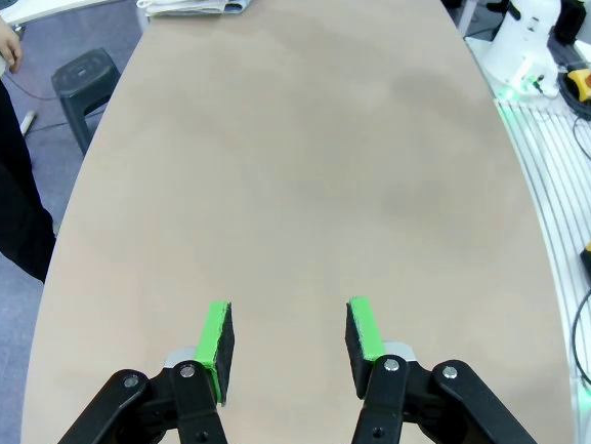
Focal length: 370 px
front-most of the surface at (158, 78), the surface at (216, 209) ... surface at (216, 209)
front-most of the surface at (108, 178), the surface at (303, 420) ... surface at (303, 420)
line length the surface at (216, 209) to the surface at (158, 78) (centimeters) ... 26.8
